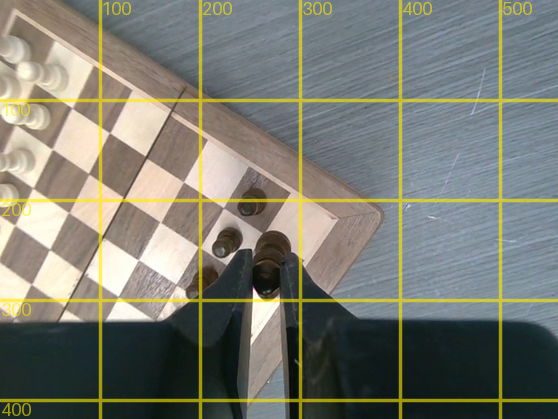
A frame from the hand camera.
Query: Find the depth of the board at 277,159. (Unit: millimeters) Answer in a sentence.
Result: The distance between the camera and the board at 277,159 comes out to 227 mm.
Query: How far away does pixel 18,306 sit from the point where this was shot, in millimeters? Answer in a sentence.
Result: The range from the camera to pixel 18,306 is 261 mm.
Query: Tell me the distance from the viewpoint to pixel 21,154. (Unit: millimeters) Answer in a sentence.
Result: From the lens, pixel 21,154 is about 238 mm away.
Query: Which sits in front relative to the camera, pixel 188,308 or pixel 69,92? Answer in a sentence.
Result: Checking pixel 188,308 against pixel 69,92, the one with less depth is pixel 188,308.
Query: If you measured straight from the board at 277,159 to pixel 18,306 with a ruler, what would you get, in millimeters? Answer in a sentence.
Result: The estimated distance from pixel 18,306 to the board at 277,159 is 211 mm.
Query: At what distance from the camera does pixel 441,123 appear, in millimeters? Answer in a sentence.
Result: The camera is separated from pixel 441,123 by 238 mm.
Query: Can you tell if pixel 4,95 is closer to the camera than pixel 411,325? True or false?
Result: False
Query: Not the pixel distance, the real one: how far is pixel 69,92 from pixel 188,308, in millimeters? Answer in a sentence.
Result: The segment joining pixel 69,92 and pixel 188,308 has a length of 210 mm.
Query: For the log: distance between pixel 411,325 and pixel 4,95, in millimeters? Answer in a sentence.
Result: The direct distance between pixel 411,325 and pixel 4,95 works out to 285 mm.
